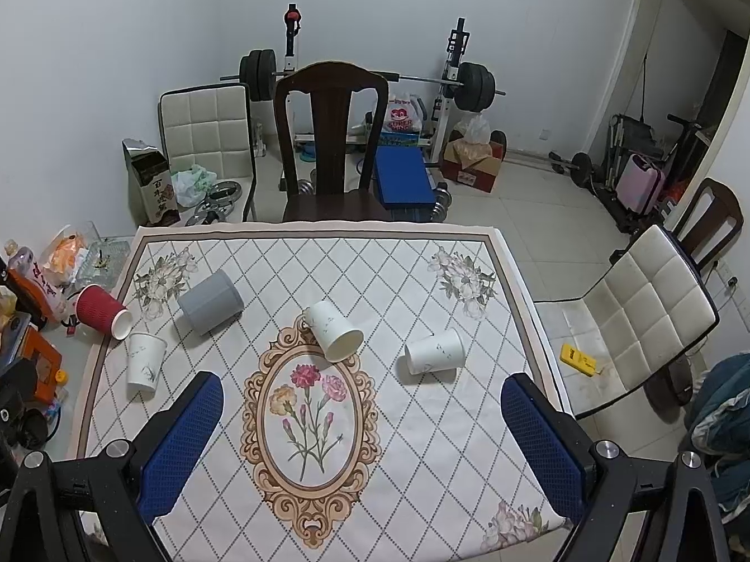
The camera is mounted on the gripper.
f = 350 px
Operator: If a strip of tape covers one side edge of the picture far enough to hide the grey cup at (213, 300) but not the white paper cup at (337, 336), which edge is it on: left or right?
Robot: Left.
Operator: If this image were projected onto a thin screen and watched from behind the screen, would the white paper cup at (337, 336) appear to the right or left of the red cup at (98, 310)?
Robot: Left.
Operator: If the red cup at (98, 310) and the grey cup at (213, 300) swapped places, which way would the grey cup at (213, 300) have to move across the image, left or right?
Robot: Left.
